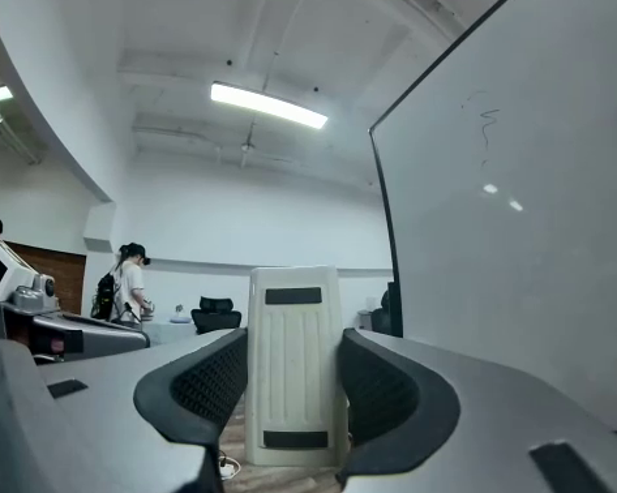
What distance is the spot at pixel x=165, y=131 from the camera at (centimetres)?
Looks like 202.8 cm.

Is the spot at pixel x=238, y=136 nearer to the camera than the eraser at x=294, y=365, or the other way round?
The eraser at x=294, y=365 is the nearer one.

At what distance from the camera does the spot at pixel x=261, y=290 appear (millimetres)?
Looks like 101 mm.

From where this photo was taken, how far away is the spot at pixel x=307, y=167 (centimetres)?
It's roughly 309.2 cm from the lens.

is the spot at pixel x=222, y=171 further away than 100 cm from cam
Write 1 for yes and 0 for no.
1

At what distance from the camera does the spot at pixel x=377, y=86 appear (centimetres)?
Around 194.3 cm.

